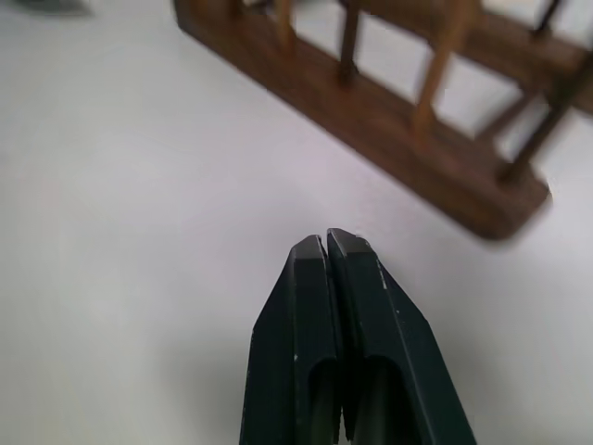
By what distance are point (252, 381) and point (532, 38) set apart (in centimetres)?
19.7

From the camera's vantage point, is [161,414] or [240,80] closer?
[161,414]

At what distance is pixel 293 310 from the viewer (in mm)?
66

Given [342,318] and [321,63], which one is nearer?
[342,318]

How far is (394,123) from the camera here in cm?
13.9

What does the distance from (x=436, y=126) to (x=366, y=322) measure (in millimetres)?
102

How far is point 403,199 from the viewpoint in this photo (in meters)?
0.14

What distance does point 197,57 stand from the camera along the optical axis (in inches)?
7.81

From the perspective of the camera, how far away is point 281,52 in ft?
0.55

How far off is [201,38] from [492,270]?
18.4 cm

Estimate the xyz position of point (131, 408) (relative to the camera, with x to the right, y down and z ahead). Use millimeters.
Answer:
(-44, 50, 98)

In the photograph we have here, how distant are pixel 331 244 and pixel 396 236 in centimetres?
5.2

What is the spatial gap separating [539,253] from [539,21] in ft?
0.40

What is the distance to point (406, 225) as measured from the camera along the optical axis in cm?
13.4

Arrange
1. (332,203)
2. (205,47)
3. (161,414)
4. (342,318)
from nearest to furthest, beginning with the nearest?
1. (342,318)
2. (161,414)
3. (332,203)
4. (205,47)

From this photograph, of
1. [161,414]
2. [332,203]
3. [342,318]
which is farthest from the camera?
[332,203]

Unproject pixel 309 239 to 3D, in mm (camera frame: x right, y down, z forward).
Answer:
(4, 4, 90)

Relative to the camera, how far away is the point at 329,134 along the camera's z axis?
0.16m

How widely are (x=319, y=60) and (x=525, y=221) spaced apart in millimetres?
106

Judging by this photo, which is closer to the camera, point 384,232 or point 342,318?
point 342,318

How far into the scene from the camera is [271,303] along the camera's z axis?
7.1 cm

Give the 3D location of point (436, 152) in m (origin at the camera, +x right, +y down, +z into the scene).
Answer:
(0.052, -0.025, 0.130)

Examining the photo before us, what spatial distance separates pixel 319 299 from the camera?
0.220ft
